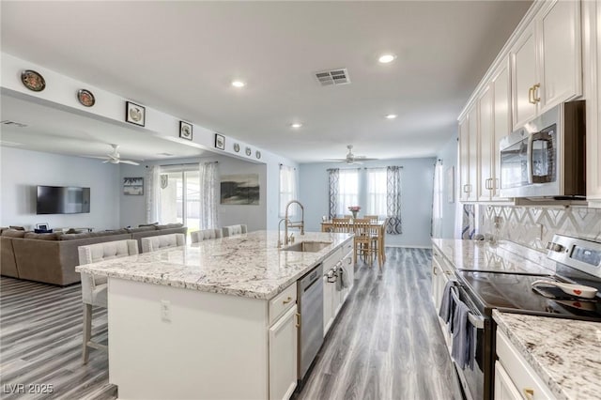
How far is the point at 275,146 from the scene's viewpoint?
6.12 meters

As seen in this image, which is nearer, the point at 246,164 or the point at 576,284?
the point at 576,284

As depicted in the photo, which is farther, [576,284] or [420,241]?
[420,241]

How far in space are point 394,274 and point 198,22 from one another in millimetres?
4716

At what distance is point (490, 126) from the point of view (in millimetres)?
2221

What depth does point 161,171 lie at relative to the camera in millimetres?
8117

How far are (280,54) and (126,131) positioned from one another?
3.82 metres

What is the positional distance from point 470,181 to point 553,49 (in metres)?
1.59

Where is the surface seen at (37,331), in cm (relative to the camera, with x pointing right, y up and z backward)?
(-270, -135, -283)

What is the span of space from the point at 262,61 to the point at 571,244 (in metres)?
2.50

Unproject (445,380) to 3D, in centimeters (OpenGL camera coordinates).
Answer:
(109, -136, -207)

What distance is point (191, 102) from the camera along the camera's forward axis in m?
3.40

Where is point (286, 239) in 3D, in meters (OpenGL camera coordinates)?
(-0.14, -0.41, -2.86)

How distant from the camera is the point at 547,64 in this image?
1409mm

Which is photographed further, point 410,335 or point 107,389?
point 410,335

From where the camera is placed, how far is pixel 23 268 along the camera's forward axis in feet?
14.9

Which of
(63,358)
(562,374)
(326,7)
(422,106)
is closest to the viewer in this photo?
(562,374)

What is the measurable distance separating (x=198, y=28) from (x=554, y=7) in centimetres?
207

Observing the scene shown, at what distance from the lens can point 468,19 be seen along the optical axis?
1841 millimetres

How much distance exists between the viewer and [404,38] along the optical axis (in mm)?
2047

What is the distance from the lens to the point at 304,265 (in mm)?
1963

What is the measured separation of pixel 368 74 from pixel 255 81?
3.66ft

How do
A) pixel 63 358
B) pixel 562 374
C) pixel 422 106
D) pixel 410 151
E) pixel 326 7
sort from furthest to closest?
pixel 410 151, pixel 422 106, pixel 63 358, pixel 326 7, pixel 562 374
